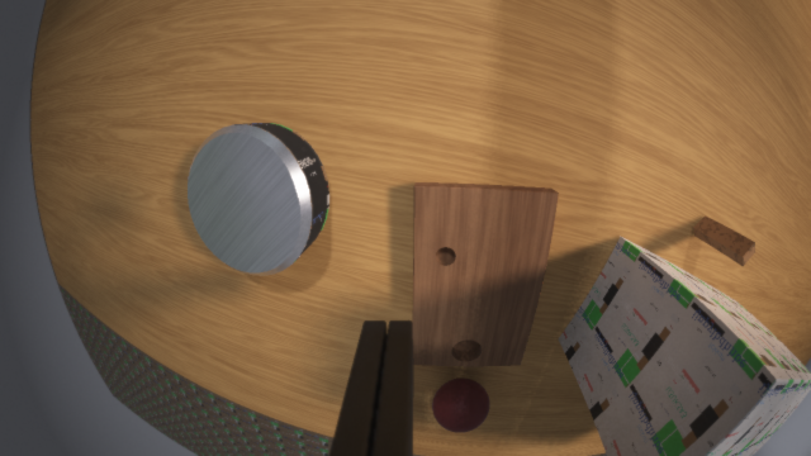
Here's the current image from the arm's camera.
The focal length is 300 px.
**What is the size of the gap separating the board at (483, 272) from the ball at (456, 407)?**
approx. 1.3 cm

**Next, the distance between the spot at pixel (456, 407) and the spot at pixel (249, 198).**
approx. 18.0 cm

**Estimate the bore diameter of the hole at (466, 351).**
approx. 2.0 cm

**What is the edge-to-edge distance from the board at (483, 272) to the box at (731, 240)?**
approx. 13.1 cm

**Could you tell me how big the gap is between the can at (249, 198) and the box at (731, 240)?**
approx. 25.6 cm

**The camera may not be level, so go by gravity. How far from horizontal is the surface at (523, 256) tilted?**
approx. 0°

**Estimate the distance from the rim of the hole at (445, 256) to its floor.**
approx. 0.7 cm

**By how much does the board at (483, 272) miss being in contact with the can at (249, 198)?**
approx. 4.8 cm

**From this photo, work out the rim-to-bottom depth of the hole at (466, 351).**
approx. 1.0 cm

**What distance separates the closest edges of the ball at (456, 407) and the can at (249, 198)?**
approx. 13.4 cm

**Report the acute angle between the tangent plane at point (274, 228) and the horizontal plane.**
approx. 0°

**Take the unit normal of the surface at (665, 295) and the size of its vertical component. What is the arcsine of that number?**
approx. 0°

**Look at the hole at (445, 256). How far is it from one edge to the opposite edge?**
approx. 1.1 cm

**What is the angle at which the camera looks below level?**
approx. 69°

